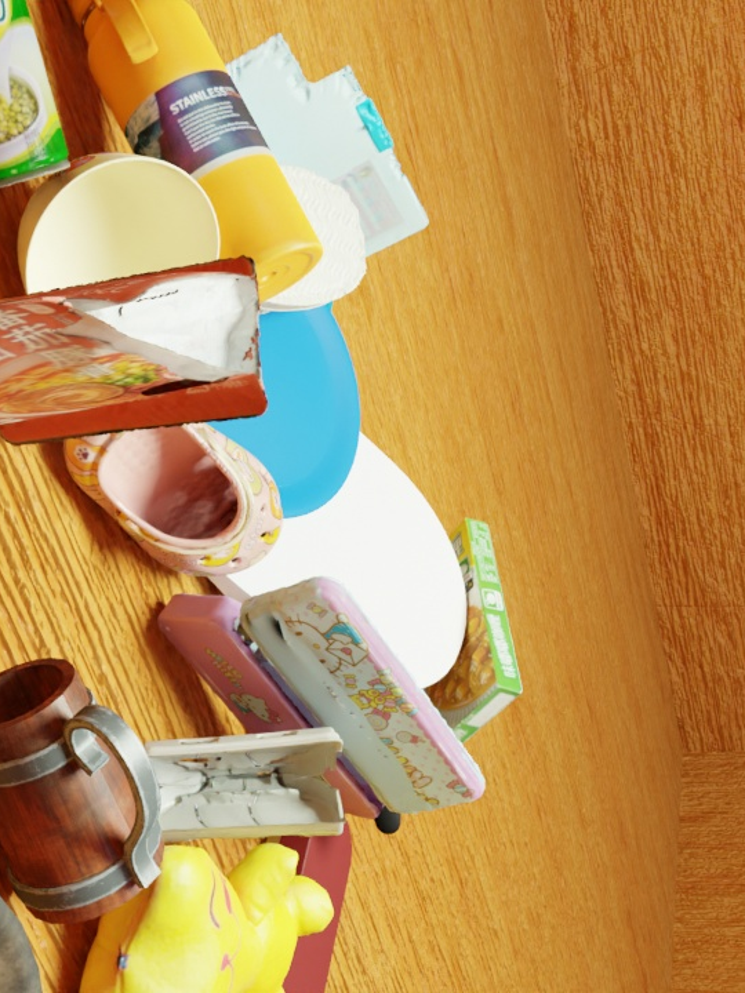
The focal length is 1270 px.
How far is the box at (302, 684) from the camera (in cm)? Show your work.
Edges: (180, 595), (389, 832)
Actual size ≈ 20.8 cm
Apparent size = √((389 - 180)² + (832 - 595)²) = 316 px
Depth = focal length × actual size / apparent size = 1270 × 20.8 / 316 = 83.6 cm
